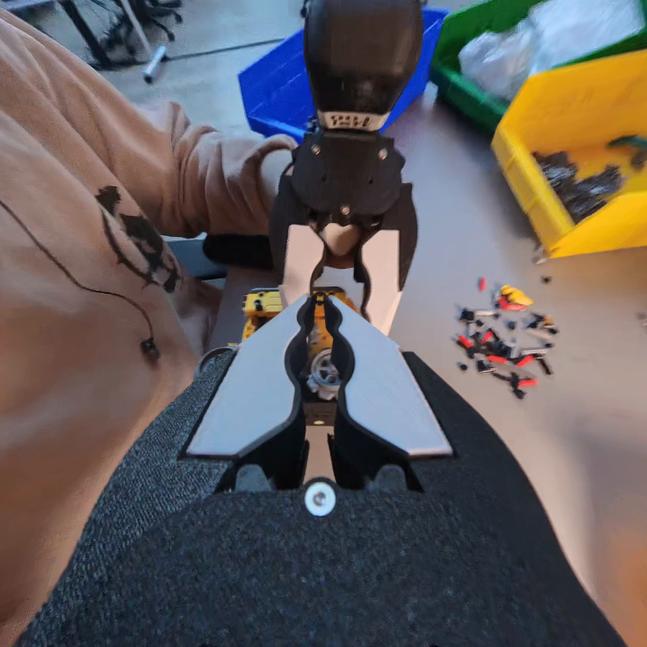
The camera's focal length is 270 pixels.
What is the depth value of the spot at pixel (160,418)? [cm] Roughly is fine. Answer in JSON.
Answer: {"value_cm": 7}
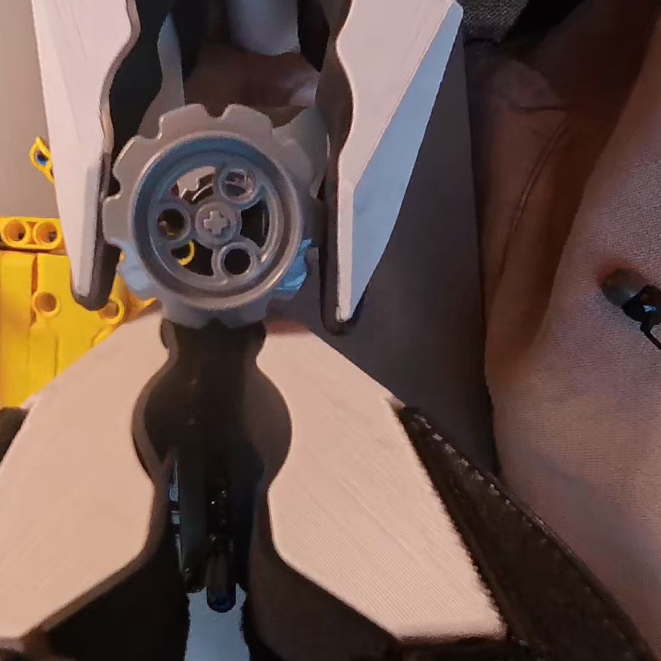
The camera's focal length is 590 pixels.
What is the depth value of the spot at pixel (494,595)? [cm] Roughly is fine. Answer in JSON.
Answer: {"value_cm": 7}
